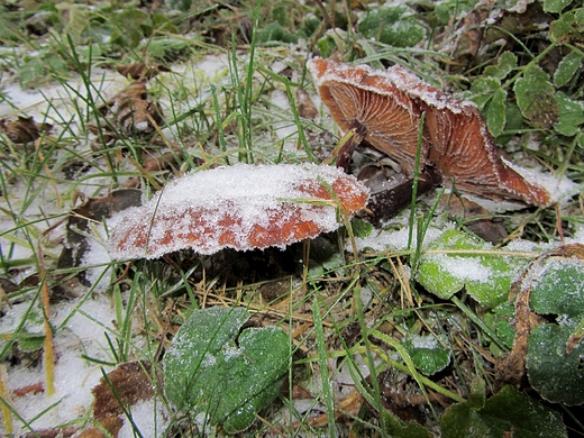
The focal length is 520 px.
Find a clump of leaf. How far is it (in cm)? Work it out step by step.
Location: (225, 367)
Edges: (165, 376), (289, 356)
Span in the image = √((289 − 165)² + (376 − 356)²) = 126 px
Physical span ≈ 3.3 cm
Distance = focal length × physical span ÷ span in the image = 520 × 3.3 ÷ 126 = 13.6 cm
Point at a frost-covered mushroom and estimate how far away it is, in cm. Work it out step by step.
Location: (239, 209)
Edges: (113, 231), (365, 189)
Span in the image = √((365 − 113)² + (231 − 189)²) = 255 px
Physical span ≈ 6.8 cm
Distance = focal length × physical span ÷ span in the image = 520 × 6.8 ÷ 255 = 13.9 cm
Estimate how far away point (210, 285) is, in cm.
17.0
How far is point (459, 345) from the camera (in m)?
0.15
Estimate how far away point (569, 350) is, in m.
0.13
